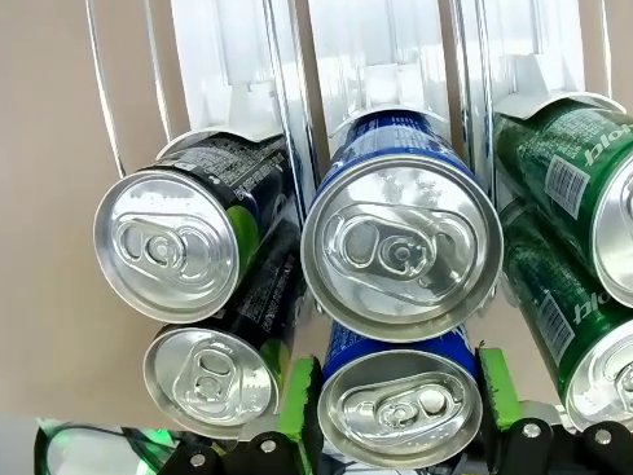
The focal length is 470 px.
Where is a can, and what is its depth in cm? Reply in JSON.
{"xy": [403, 242], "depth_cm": 11.7}
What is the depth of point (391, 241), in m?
0.117
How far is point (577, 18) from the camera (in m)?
0.208
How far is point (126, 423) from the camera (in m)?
0.343
